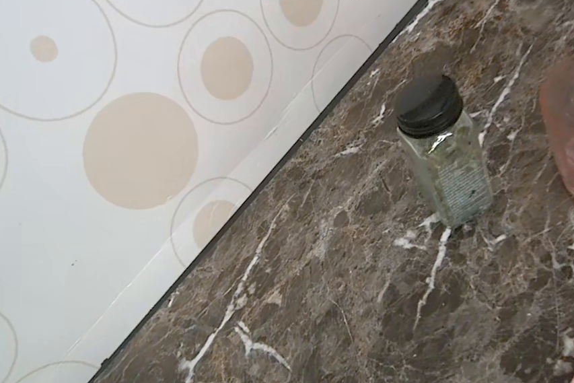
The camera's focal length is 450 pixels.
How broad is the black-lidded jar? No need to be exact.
About 5 cm.
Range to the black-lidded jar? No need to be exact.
Approximately 30 cm.
